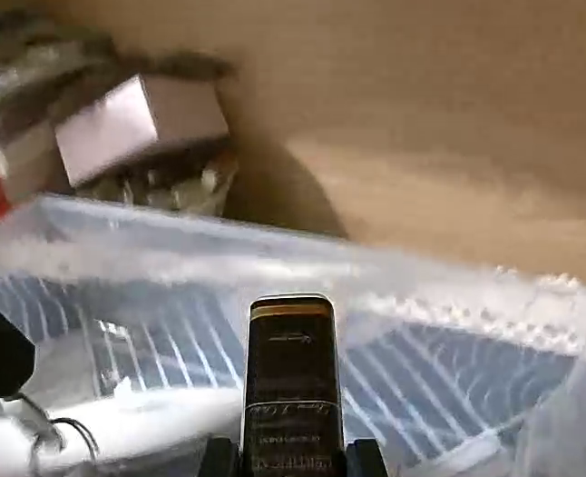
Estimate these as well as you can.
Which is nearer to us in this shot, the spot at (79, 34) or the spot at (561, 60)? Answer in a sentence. The spot at (561, 60) is closer to the camera.
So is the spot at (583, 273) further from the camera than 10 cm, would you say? Yes.
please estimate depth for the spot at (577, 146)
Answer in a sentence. I'd estimate 25.8 cm.
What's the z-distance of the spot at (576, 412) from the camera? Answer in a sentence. The spot at (576, 412) sits about 18.7 cm away.
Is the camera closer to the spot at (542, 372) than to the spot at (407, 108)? Yes.
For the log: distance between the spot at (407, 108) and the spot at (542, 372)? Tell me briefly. 15.1 cm or so.
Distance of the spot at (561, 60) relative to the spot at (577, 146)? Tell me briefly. Somewhere around 4.6 cm.
